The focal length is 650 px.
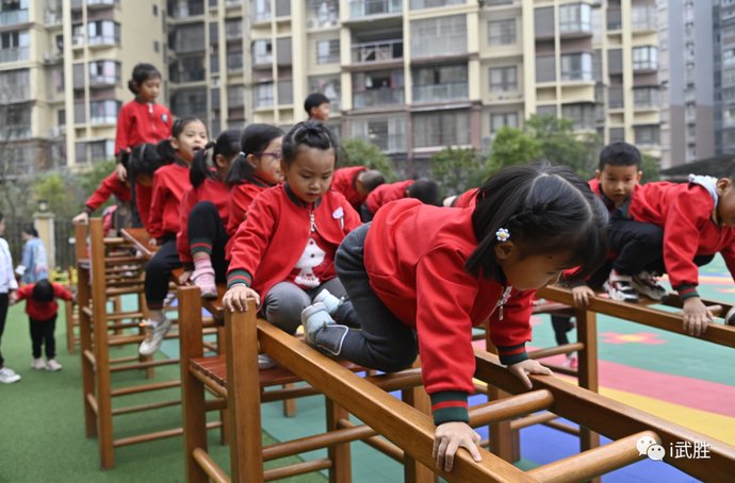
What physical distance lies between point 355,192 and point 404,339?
3194 mm

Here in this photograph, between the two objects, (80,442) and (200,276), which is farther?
(80,442)

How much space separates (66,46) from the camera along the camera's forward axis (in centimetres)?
2431

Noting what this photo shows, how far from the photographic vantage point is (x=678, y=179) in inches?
353

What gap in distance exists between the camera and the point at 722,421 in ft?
11.4

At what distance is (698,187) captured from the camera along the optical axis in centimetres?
255

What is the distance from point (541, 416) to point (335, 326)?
5.89 ft

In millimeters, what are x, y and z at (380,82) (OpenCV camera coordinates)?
(511, -6109, 24969)

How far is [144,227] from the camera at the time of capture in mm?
4391

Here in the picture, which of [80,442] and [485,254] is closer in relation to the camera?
[485,254]

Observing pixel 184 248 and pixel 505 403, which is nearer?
pixel 505 403

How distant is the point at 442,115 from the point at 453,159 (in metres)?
4.85

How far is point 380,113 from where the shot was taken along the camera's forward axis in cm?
2445

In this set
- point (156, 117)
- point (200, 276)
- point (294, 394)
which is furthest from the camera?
point (156, 117)

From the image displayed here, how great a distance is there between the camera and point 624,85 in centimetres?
2394

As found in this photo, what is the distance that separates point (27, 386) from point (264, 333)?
4.13 metres

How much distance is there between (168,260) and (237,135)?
0.73 meters

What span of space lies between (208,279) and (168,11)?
2943 centimetres

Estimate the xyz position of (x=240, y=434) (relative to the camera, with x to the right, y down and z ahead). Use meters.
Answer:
(-0.35, 0.53, 1.77)

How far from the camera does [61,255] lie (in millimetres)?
13398

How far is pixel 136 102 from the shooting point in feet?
16.1

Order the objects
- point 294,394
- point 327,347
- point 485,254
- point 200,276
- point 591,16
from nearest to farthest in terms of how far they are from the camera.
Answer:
1. point 485,254
2. point 327,347
3. point 294,394
4. point 200,276
5. point 591,16

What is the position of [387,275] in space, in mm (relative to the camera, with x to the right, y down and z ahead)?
(48, 82, 1597)
